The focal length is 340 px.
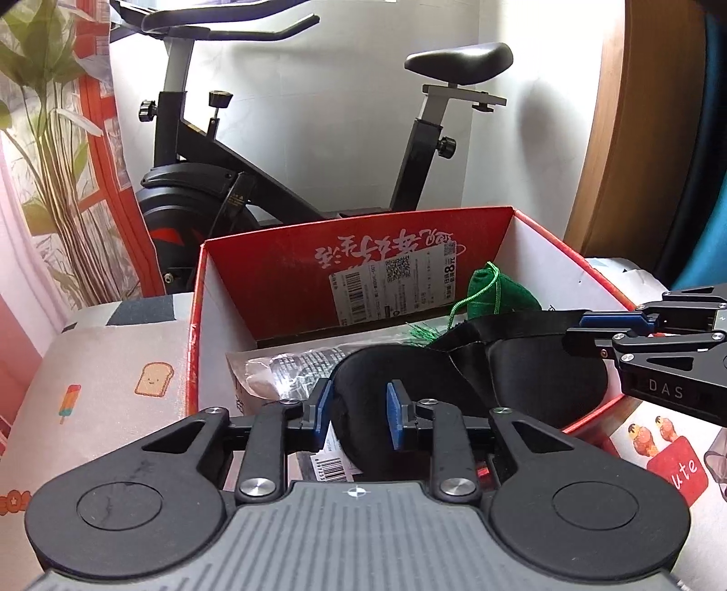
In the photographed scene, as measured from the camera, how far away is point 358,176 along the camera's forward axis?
1021 mm

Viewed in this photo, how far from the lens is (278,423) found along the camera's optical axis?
8.7cm

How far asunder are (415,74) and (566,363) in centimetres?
96.2

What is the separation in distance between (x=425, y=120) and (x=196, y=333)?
2.335 ft

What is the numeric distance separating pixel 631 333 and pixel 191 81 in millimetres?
1120

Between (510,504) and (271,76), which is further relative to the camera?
(271,76)

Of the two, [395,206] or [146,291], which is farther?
[395,206]

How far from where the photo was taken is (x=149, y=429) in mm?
257

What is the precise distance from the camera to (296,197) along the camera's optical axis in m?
0.779

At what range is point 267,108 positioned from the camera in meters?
0.853

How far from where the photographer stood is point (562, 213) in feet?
2.009

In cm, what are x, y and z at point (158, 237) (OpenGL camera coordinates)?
(-49.9, 17.4, -73.8)

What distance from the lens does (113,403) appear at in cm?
27.3

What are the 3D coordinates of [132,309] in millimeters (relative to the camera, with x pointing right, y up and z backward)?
(-306, -5, -391)

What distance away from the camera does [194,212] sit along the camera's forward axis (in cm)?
71.8

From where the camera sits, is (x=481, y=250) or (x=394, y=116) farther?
(x=394, y=116)

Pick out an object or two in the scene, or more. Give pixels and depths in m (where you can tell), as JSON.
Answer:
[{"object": "black eye mask", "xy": [455, 387]}, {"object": "red box", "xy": [364, 255], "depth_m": 0.304}]

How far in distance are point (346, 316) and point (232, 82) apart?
34.28 inches
